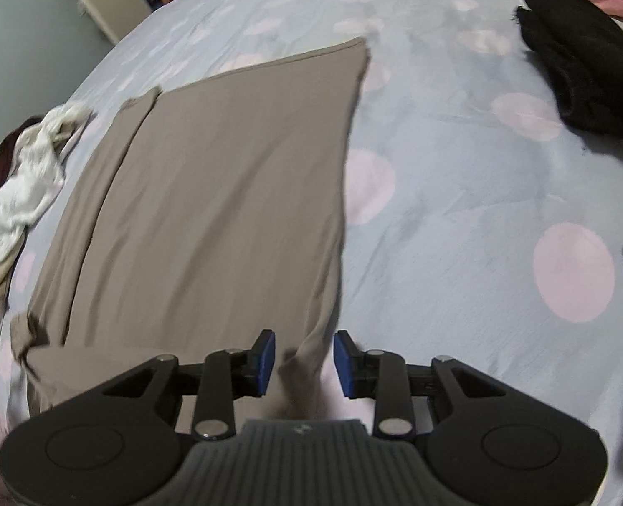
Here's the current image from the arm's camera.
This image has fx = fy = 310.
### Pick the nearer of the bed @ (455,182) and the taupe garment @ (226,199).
the bed

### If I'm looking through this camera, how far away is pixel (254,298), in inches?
8.0 in

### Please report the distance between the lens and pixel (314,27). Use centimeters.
37.3 cm

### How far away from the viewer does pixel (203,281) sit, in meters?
0.221 m

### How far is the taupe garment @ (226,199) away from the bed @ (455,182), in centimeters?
17.9 cm

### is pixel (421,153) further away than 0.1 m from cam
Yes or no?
yes

